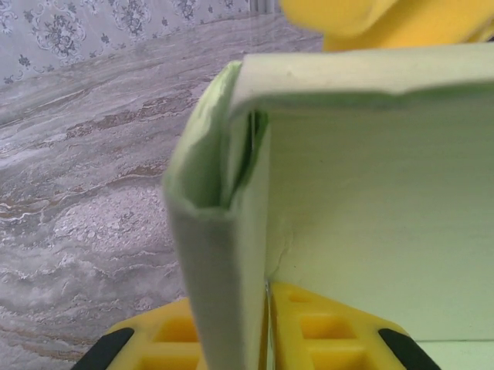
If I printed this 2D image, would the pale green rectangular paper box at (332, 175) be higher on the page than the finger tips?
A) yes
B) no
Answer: A
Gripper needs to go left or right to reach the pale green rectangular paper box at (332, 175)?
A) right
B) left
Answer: A
